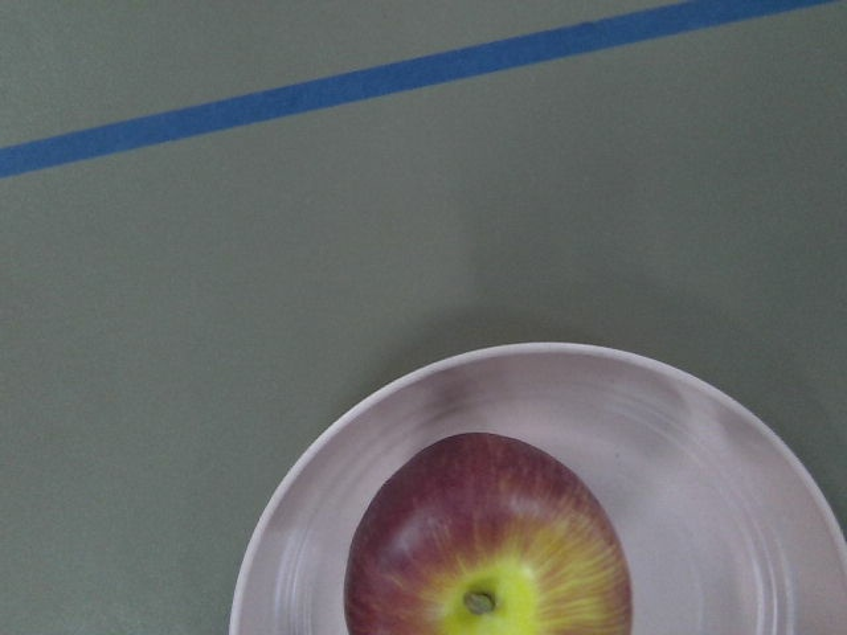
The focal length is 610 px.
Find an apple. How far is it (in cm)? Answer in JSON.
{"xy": [483, 539], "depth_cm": 14.7}
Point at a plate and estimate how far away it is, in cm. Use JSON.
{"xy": [731, 536], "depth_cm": 20.8}
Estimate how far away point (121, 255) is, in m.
0.215
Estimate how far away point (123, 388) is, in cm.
21.8
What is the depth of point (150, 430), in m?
0.219
